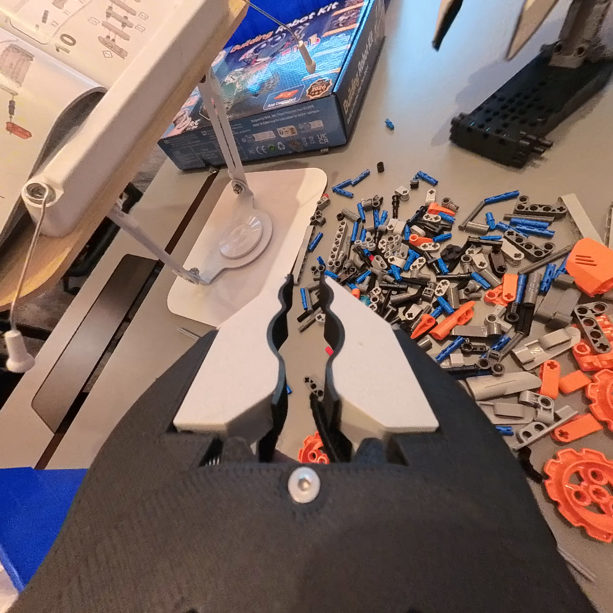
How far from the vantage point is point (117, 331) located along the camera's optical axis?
0.359 m

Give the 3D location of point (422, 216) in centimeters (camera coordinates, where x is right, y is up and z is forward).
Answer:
(11.0, 8.5, 24.2)

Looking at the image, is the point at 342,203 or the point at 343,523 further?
the point at 342,203

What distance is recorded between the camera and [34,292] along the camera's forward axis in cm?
14.1

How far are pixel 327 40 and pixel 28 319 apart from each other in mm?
2883

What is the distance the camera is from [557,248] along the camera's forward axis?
0.625ft

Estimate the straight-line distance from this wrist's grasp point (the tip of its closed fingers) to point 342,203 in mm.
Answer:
176

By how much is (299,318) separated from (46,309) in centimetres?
269.0

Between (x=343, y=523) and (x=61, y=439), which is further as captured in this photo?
(x=61, y=439)

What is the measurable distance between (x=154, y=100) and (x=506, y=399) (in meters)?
0.296

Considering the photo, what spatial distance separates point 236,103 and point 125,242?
290 millimetres

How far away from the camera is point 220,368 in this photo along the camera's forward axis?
0.079 metres

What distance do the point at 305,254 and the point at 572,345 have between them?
0.713 feet

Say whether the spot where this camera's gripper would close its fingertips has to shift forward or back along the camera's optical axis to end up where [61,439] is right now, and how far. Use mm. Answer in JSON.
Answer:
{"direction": "forward", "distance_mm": 167}

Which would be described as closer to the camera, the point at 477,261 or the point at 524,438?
the point at 524,438

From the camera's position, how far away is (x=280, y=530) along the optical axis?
0.043 metres

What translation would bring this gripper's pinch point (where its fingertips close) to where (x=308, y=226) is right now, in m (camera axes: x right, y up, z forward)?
(0.002, 0.073, 0.134)

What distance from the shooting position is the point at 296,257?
0.281 meters

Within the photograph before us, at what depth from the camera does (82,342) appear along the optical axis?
1.234 ft

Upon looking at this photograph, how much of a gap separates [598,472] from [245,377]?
7.61 inches

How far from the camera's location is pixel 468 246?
0.694 ft

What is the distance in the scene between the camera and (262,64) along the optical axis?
36.6 cm

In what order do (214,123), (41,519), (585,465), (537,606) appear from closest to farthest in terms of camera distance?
1. (537,606)
2. (585,465)
3. (41,519)
4. (214,123)

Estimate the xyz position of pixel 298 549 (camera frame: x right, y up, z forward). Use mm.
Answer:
(-1, -39, 41)

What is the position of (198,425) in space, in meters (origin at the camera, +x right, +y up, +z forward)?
(-0.027, -0.029, 0.064)

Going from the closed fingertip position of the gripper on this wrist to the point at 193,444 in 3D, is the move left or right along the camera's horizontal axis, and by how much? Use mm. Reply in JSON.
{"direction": "left", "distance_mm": 26}

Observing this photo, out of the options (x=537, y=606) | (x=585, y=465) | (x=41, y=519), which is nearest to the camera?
(x=537, y=606)
